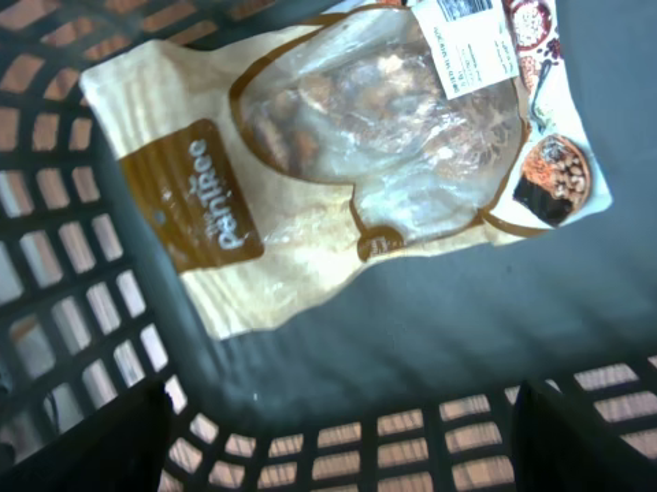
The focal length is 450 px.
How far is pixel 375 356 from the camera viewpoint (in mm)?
270

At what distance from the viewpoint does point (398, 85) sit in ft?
0.668

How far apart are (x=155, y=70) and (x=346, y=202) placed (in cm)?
11.0

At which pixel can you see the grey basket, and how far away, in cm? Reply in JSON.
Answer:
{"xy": [6, 260], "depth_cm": 19.2}

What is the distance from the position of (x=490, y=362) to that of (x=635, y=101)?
6.18 inches

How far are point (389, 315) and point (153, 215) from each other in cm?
14.3

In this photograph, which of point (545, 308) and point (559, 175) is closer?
point (559, 175)

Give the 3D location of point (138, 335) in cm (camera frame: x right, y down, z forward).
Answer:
(-11.0, 5.2, 25.5)

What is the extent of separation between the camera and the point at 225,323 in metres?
0.249

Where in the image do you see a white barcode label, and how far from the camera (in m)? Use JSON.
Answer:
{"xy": [472, 43], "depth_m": 0.199}

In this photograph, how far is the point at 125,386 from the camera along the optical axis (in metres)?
0.237

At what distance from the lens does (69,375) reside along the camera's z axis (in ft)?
0.679

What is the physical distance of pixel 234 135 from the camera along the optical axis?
0.209 metres

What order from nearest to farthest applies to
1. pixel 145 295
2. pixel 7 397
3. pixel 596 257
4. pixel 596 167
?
pixel 7 397 < pixel 596 167 < pixel 596 257 < pixel 145 295

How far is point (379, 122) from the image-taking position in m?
0.207

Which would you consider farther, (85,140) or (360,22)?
(85,140)

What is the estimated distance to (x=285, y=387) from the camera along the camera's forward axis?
284mm

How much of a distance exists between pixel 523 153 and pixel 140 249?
8.63 inches

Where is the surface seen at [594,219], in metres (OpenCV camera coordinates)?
(0.141, -0.014, 0.237)
